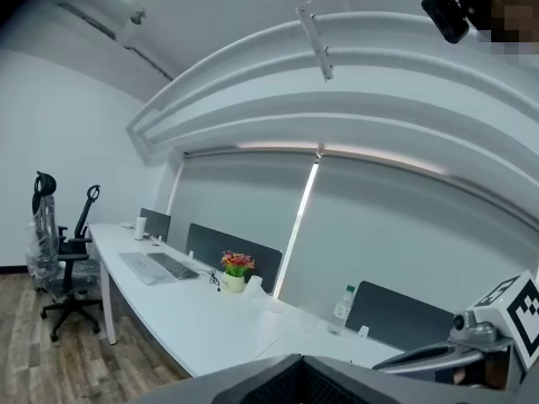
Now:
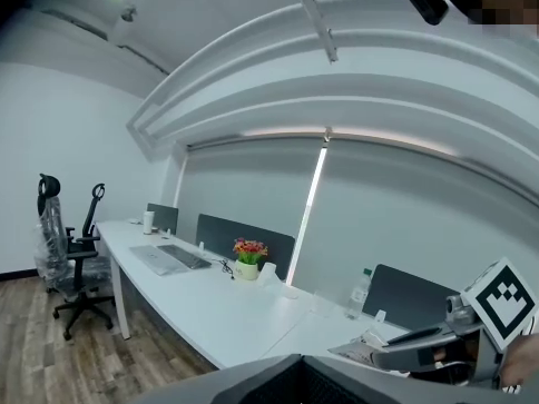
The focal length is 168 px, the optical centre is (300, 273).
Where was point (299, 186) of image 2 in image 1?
[289, 200]
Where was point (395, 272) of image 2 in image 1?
[379, 289]
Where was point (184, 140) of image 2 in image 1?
[181, 148]
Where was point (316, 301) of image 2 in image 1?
[300, 316]
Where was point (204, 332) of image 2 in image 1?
[186, 344]
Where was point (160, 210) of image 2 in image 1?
[153, 216]
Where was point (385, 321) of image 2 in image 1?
[368, 336]
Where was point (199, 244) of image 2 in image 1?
[189, 253]
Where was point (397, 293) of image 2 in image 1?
[380, 309]
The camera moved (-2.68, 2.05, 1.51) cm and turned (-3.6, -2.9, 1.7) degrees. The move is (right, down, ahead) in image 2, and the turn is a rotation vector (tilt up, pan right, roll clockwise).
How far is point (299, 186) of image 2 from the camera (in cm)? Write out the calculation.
Match in image 1: (289, 200)
Lens distortion: too large to triangulate
Depth: about 109.7 cm
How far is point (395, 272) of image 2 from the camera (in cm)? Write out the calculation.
Match in image 1: (379, 289)
Lens distortion: too large to triangulate
Depth: about 65.8 cm
